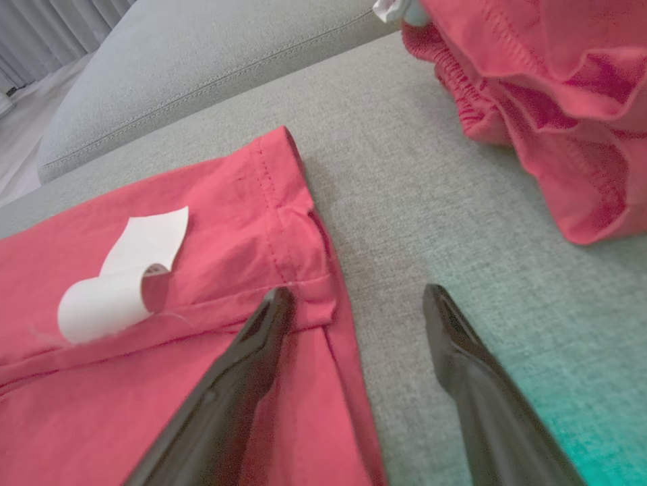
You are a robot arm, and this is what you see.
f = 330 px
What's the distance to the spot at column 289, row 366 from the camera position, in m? 0.093 meters
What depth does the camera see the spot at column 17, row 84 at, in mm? 3077 millimeters
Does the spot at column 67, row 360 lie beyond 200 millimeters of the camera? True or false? false
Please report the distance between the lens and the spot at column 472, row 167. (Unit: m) 0.121 meters
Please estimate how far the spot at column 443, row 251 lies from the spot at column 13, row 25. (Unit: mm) 4076 millimeters
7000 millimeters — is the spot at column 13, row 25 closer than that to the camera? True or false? true
